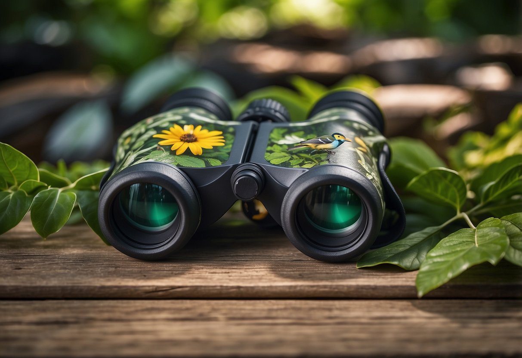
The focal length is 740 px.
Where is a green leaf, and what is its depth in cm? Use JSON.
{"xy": [462, 254], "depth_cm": 30.5}
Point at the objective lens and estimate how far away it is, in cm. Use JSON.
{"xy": [148, 206], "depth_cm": 34.4}
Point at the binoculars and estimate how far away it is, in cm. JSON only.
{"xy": [254, 174], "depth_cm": 33.5}
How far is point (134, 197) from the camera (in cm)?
34.3
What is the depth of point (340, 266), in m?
0.336
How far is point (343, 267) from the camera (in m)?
0.335
